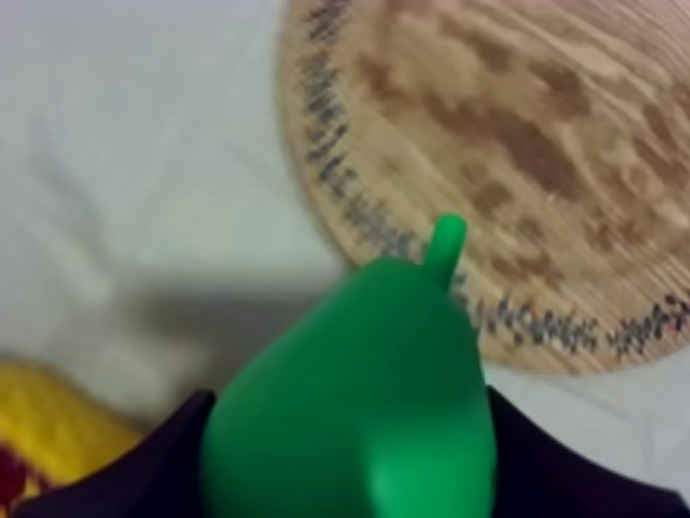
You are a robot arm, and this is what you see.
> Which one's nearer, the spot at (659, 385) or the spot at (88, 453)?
Looking at the spot at (659, 385) and the spot at (88, 453), the camera sits closer to the spot at (88, 453).
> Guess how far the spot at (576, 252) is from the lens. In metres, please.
The scene depth at the spot at (576, 252) is 0.280m.
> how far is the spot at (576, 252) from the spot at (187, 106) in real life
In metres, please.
The estimated distance from the spot at (576, 252) to the spot at (187, 106) is 0.243m.
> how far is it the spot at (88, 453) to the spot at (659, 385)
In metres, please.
Straight-line distance, the spot at (88, 453) to the spot at (659, 385): 0.328m.
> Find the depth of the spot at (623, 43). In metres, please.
The spot at (623, 43) appears at a camera distance of 0.263m.
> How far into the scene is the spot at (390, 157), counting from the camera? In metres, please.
The scene depth at the spot at (390, 157) is 0.286m.
